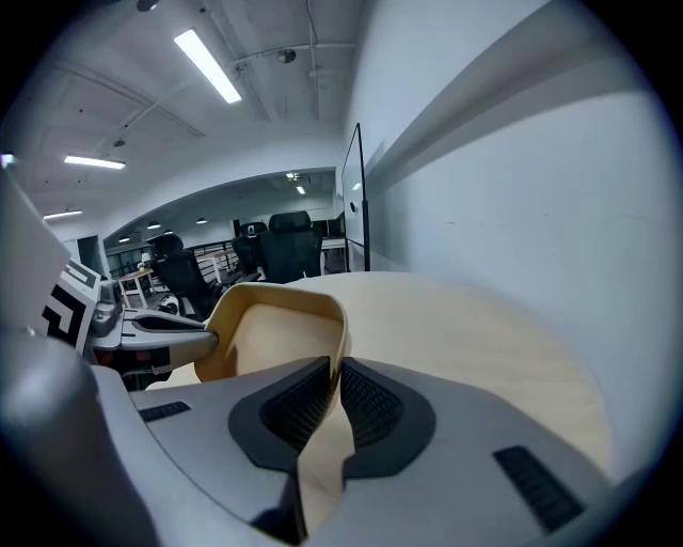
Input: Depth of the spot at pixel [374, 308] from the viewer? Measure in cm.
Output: ~47.2 centimeters
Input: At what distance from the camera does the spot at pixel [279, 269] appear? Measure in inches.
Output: ~51.4 inches
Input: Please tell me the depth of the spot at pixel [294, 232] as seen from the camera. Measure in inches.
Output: ~51.1 inches
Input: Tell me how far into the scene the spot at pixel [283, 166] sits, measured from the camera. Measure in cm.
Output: ~255.3 centimeters
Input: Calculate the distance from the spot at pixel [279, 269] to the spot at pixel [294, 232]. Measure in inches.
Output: ~13.4 inches
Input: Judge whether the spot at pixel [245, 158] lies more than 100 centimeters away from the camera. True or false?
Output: true
